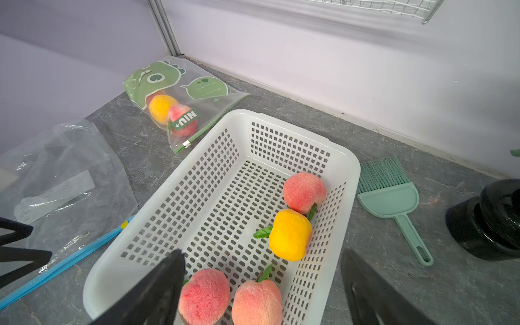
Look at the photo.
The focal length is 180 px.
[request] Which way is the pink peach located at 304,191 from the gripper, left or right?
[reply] right
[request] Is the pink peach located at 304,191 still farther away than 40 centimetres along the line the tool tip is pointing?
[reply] No
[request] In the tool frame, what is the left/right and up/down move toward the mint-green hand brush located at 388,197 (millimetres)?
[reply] 252 to the right / 141 down
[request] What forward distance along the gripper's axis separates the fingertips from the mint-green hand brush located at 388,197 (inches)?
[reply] 9.2
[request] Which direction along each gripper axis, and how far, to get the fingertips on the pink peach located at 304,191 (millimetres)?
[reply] 71 to the right / 97 down / 191 forward
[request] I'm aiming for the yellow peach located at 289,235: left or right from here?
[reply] right
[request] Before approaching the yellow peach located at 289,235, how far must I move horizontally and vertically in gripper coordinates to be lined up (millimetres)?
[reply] 41 to the right / 131 down
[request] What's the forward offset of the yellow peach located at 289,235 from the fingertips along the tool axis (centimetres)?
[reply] 13.4
